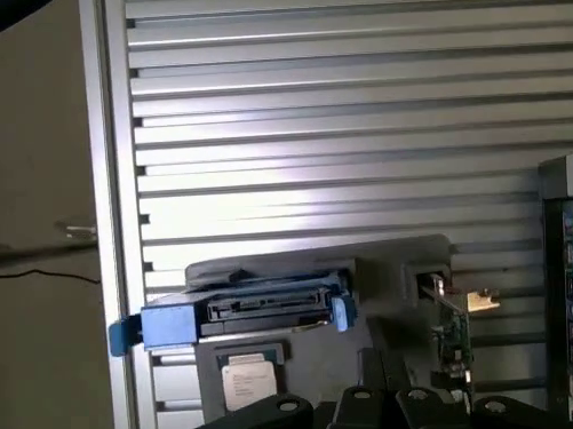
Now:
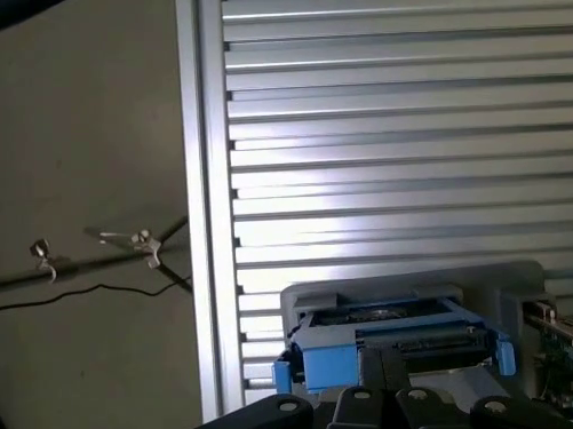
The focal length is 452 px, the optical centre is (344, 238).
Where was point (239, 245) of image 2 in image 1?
[147, 222]
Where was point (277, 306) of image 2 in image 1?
[182, 282]
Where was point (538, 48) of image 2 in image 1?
[442, 23]
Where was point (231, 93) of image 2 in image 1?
[137, 70]
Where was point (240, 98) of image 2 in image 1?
[146, 76]
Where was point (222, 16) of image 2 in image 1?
out of view
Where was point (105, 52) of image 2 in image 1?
[74, 44]
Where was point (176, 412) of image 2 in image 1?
hidden
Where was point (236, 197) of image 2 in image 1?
[142, 174]
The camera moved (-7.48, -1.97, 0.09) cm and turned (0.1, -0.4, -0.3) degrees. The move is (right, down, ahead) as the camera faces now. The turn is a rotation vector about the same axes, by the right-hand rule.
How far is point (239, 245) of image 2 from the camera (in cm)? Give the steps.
Match in image 1: (147, 222)
Lens distortion: small
Corrected for the turn = (147, 222) rotated by (-0.1, 0.4, 0.3) degrees = (151, 222)
Disparity in x = 151 - 239 = -88 px
Pixels from centre = 151 - 344 = -193 px
Depth = (focal length × move right - pixels from centre × move ahead) / disparity = (452 × (-7.48) - (-193) × 0.09) / (-88) = (-3380.96 - (-17.37)) / (-88) = -3363.59 / (-88) = 38.2 cm
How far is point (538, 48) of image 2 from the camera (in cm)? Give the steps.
Match in image 1: (442, 23)
Lens distortion: small
Corrected for the turn = (442, 23) rotated by (-0.1, 0.4, 0.3) degrees = (446, 24)
Disparity in x = 446 - 538 = -92 px
Pixels from centre = 446 - 344 = 102 px
Depth = (focal length × move right - pixels from centre × move ahead) / disparity = (452 × (-7.48) - 102 × 0.09) / (-92) = (-3380.96 - 9.18) / (-92) = -3390.14 / (-92) = 36.8 cm
